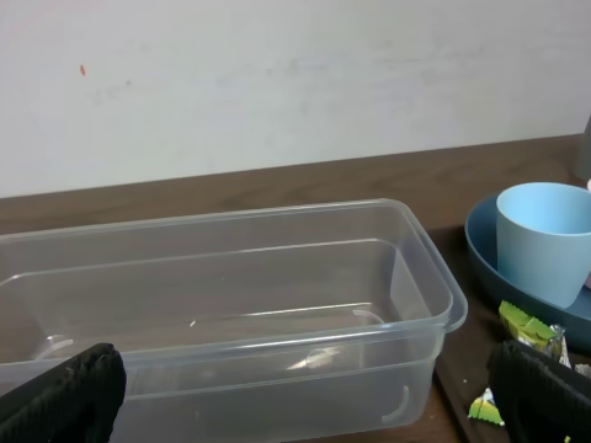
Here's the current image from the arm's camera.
**Are the gripper fingertips closer than 0.2m to the cup at (555, 219)?
(1) Yes (2) No**
(2)

